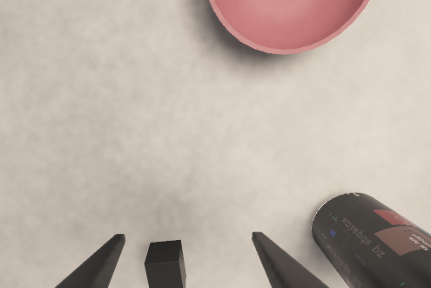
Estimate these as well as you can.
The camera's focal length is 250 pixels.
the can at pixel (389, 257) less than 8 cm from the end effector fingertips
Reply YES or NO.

NO

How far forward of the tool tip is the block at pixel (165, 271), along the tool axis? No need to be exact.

0.07 m

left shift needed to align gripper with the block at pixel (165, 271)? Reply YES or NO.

YES

